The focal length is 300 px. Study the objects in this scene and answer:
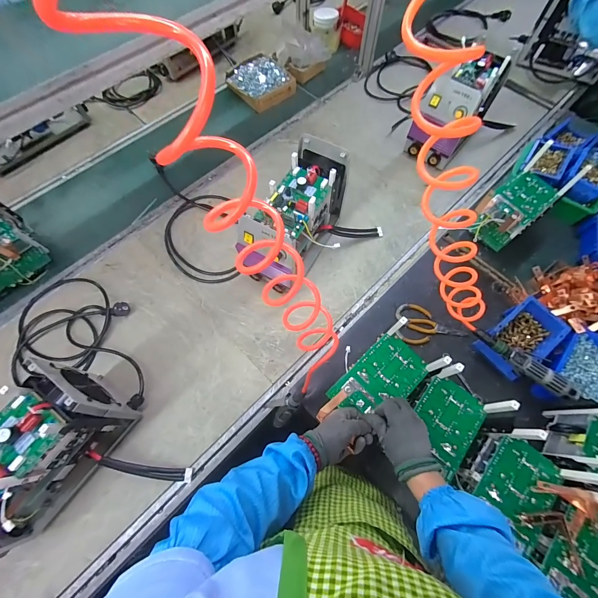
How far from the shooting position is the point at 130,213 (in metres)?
0.909

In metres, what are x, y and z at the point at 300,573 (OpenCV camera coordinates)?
(0.001, 0.229, 0.252)

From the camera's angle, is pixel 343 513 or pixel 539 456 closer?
pixel 343 513

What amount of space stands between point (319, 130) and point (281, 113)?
16.5 cm

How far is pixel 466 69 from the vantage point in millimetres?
864

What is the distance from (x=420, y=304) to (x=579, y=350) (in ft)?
1.197

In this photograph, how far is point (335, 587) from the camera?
242mm

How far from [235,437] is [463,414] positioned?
48.3 centimetres

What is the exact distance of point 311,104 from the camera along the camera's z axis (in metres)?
1.094

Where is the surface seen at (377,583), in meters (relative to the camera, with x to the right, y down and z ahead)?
(0.063, 0.230, 0.244)

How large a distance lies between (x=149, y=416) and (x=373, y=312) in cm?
59.9

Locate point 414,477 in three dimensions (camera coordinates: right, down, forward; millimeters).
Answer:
(174, 270, 458)

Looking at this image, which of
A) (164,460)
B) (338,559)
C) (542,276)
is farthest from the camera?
(542,276)

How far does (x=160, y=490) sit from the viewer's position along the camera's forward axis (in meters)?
0.645

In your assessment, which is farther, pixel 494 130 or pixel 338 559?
pixel 494 130

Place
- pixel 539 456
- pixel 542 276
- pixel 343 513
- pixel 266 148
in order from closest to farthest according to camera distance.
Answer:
1. pixel 343 513
2. pixel 539 456
3. pixel 542 276
4. pixel 266 148

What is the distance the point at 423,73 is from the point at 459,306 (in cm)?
101.5

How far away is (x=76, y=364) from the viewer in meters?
0.723

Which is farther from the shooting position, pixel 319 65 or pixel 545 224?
pixel 319 65

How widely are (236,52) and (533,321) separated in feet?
4.738

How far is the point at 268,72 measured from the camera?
3.556 ft

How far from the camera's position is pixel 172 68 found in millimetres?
1121

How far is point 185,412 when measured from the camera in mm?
697
